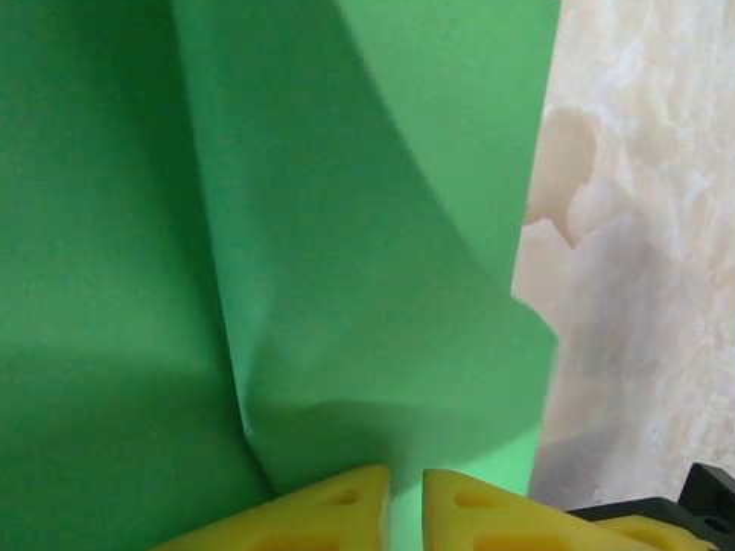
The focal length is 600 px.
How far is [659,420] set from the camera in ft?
0.756

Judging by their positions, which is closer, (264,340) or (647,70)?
(264,340)

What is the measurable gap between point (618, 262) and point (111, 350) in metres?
0.135

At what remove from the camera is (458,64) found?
8.4 centimetres

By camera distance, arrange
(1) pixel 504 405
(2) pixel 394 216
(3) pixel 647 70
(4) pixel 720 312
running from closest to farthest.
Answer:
(2) pixel 394 216, (1) pixel 504 405, (3) pixel 647 70, (4) pixel 720 312

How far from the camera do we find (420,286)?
0.290 feet

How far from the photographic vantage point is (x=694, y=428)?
0.280 metres

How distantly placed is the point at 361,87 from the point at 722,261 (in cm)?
22.0

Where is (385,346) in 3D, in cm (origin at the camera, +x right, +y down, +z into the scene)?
(0.3, 1.0, 8.6)

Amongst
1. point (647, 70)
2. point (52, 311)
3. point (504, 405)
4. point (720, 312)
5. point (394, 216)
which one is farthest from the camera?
point (720, 312)

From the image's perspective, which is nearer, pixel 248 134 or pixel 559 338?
pixel 248 134

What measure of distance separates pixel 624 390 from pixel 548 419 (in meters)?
0.053

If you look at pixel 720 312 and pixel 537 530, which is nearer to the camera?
pixel 537 530

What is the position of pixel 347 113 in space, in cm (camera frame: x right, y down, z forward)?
(-0.2, -1.9, 7.2)

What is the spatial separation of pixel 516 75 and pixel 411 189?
0.028 meters

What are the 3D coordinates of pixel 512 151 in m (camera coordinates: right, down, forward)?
(0.024, -0.020, 0.098)

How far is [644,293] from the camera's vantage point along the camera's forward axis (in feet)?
0.589

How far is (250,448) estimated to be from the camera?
0.261 feet

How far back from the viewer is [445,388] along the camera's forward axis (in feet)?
0.319

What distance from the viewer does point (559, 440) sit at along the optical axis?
0.161 metres

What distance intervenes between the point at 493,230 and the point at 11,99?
0.229 feet

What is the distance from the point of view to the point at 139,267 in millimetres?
63

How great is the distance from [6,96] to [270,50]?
0.082ft
